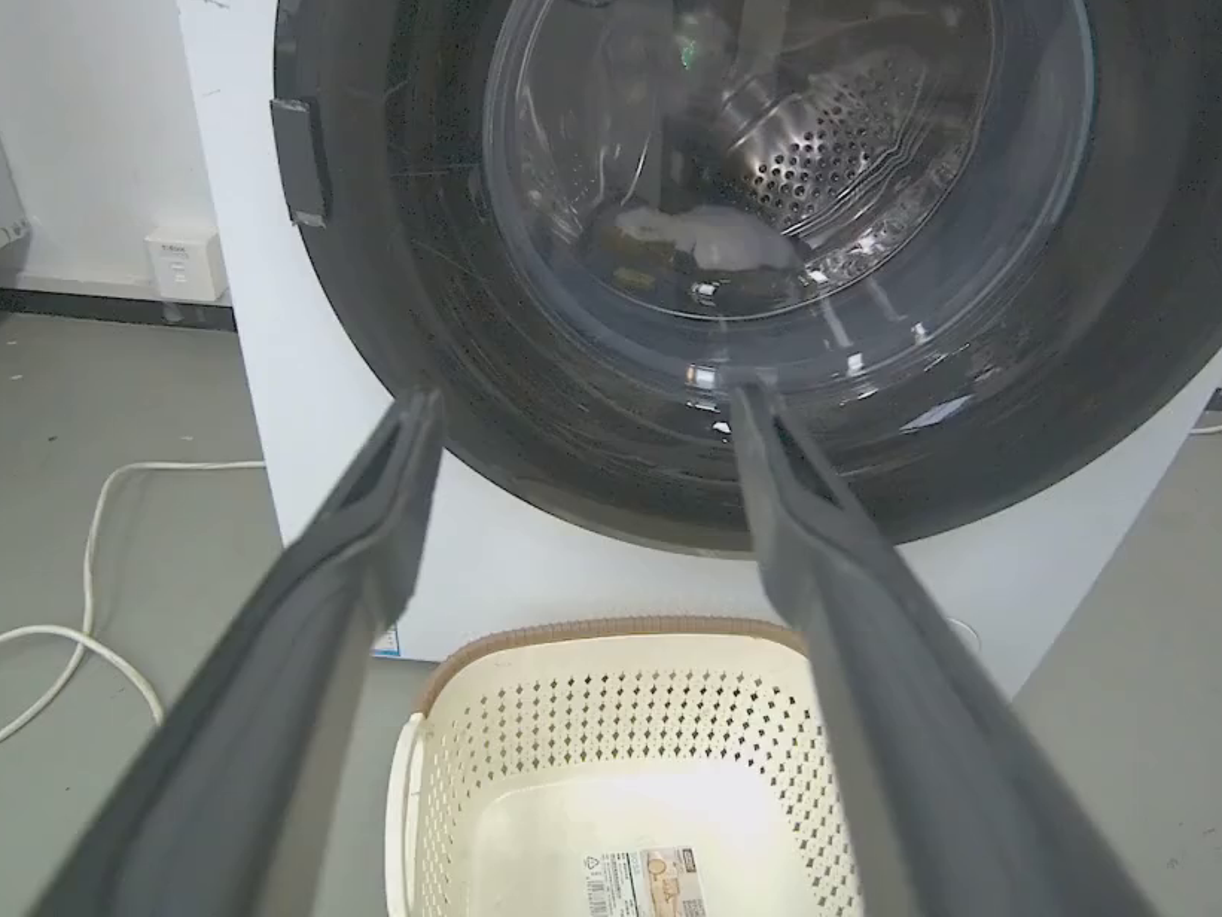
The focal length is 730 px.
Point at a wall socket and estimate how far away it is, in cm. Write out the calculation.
Pixel: (185, 262)
Edge pixels: (179, 224), (193, 303)
Size in the image = √((193 - 179)² + (303 - 224)²) = 80 px
True size ≈ 11.6 cm
Depth = focal length × true size / size in the image = 730 × 11.6 / 80 = 105.8 cm
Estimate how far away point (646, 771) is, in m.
0.575
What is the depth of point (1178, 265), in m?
0.346
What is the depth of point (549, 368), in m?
0.435
